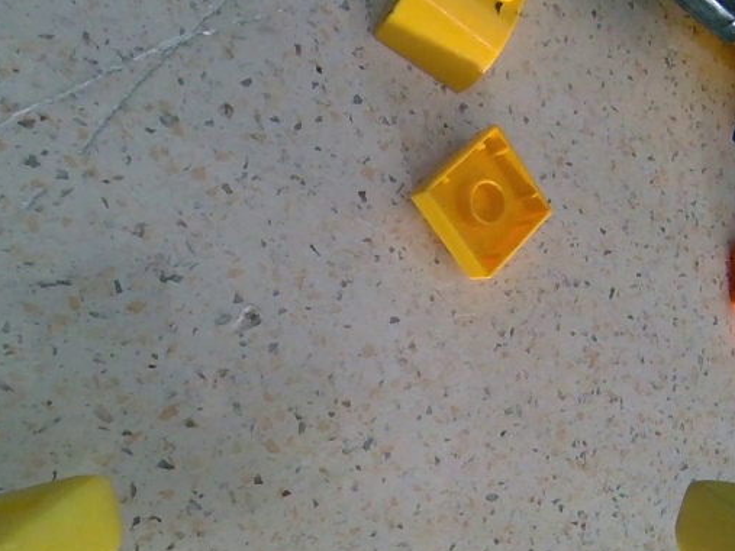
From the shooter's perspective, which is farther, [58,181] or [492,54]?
[492,54]

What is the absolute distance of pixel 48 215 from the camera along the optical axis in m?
0.126

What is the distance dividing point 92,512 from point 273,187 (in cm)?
8.6

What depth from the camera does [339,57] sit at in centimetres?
15.6

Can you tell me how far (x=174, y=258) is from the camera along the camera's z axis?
0.136 meters

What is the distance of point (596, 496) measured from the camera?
189 millimetres

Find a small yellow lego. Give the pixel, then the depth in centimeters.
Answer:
(483, 205), 15.9 centimeters

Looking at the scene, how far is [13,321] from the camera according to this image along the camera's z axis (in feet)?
0.402

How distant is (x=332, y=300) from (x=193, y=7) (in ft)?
0.262

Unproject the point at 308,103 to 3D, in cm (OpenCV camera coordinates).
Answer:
(-1.6, -4.5, 15.2)

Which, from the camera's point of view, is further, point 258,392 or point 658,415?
point 658,415

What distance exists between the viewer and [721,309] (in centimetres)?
22.0

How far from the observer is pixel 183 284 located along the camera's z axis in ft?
0.450

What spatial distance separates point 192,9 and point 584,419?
17.0cm

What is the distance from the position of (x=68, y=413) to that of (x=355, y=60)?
0.377 ft

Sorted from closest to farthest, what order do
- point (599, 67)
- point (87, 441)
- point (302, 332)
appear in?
point (87, 441) < point (302, 332) < point (599, 67)

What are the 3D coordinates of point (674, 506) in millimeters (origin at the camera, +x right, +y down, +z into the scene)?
(117, 88, 205)

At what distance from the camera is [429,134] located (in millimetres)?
167
